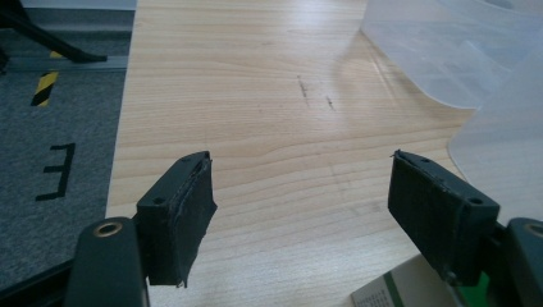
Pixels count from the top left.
1. Compute the norm of the vector from the spot at [256, 228] to the spot at [507, 151]. Measure in cm.
17.0 cm.
2. Can you tell how far the spot at [60, 82] is from the camera? Measure in cm.
92.6 cm.
3. distance camera the spot at [256, 228]
Measure in cm.
16.6 cm.
4. Work out which of the spot at [441, 265] and the spot at [507, 151] is closer to the camera.
The spot at [441, 265].
5. Estimate the distance from the camera to the spot at [232, 136]. Measure in cm.
20.6 cm.
6. Not the pixel distance, the real one: how far is the spot at [60, 82] from the spot at [318, 202]? Measure in cm.
108.3 cm.
7. Estimate, in the real 3D scene, the distance from the spot at [232, 136] to the spot at [380, 237]. Measure in cm.
12.1 cm.
